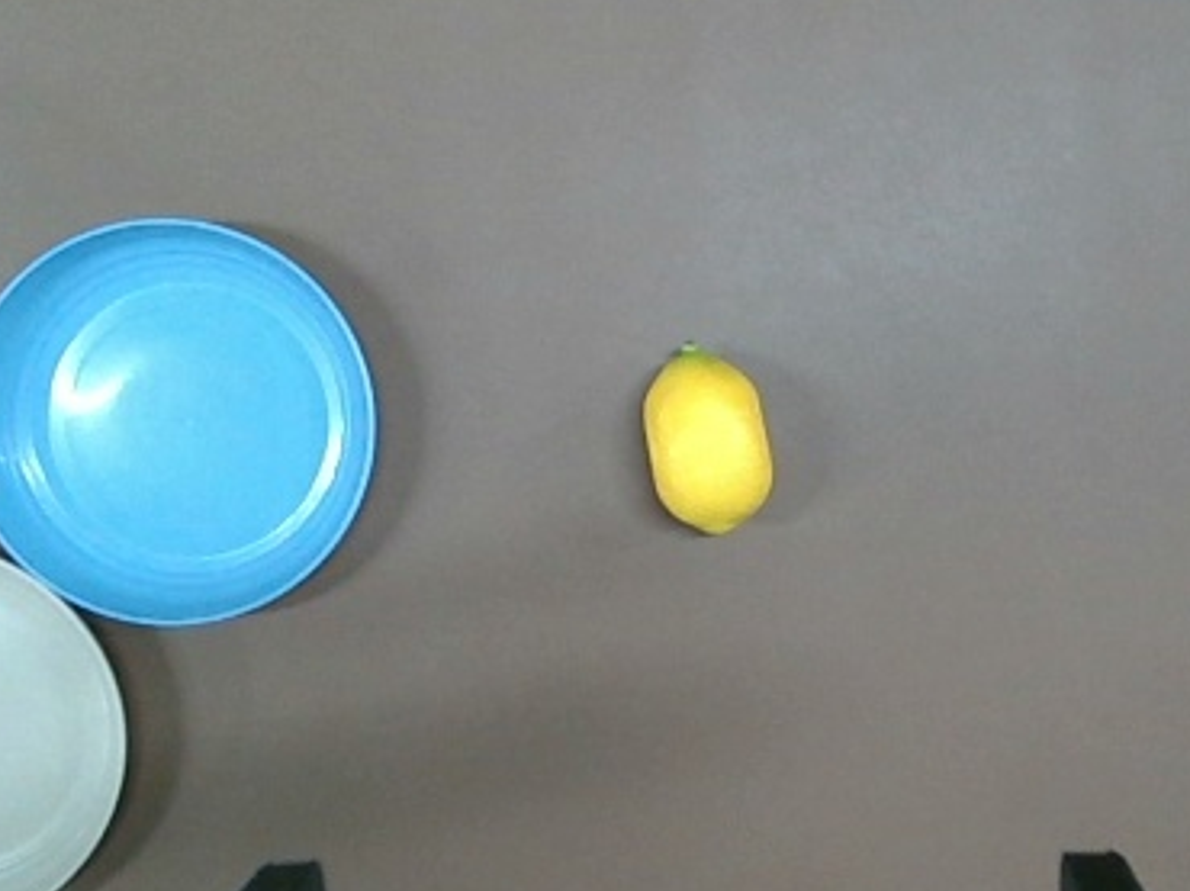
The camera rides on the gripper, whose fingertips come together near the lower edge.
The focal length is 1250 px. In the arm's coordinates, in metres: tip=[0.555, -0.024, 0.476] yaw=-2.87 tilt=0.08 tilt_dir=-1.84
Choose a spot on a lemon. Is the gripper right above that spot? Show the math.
Lemon: pixel (705, 445)
Going straight down, the gripper lands at: (709, 507)
Error right in the image ~ -0.001 m
Error up in the image ~ 0.029 m
Image right, in the arm's axes = (cos(yaw), sin(yaw)) = (cos(-2.87), sin(-2.87)) = (-0.963, -0.268)
Image up, in the arm's axes = (-sin(yaw), cos(yaw)) = (0.268, -0.963)
Move = error right * image right + error up * image up = -0.001 * (-0.963, -0.268) + 0.029 * (0.268, -0.963) = (0.009, -0.028) m
Target = tip + move = (0.555, -0.024) + (0.009, -0.028) = (0.564, -0.052) m
Length of the move = sqrt(0.009**2 + (-0.028)**2) = 0.029 m
Lined up (within 0.02 m)? 0.029 >= 0.02, so no
